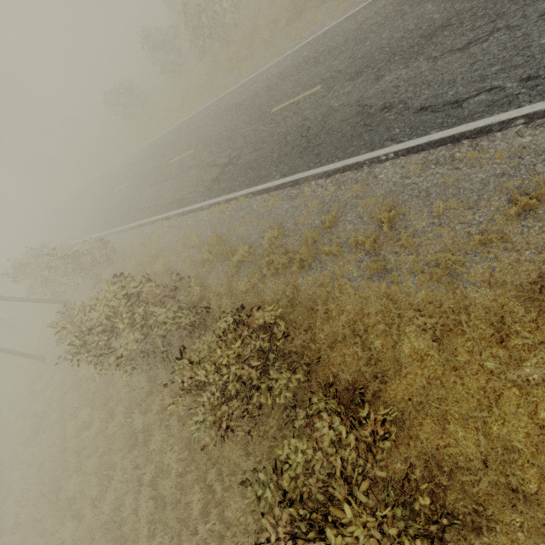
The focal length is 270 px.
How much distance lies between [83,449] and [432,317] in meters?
13.3

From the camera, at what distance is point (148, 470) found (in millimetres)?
7898

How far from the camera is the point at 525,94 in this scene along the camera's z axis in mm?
5523

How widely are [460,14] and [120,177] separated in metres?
21.0

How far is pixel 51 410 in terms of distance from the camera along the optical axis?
13438 millimetres

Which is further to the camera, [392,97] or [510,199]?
[392,97]

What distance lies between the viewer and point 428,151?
6.50 m

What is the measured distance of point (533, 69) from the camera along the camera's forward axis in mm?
5578

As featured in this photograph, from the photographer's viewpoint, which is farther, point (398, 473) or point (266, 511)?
point (398, 473)

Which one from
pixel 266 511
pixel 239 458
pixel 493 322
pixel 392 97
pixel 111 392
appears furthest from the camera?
pixel 111 392

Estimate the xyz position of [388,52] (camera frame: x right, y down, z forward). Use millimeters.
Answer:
(3486, -6601, 8172)

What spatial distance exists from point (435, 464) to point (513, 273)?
3517 millimetres

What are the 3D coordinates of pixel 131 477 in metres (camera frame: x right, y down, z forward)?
(-4.35, 6.32, 8.41)

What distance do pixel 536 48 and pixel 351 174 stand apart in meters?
4.28

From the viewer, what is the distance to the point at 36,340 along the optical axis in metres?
18.0

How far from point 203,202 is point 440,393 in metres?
10.5

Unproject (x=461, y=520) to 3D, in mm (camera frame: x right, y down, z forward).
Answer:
(2893, 3790, 4160)

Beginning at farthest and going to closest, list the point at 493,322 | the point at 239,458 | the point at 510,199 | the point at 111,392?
1. the point at 111,392
2. the point at 239,458
3. the point at 510,199
4. the point at 493,322

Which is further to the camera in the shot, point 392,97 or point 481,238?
point 392,97

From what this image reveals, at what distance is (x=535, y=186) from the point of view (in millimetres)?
5012

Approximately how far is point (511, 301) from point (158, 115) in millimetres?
24265

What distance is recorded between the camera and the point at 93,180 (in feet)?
85.2

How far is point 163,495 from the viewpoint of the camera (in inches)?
304
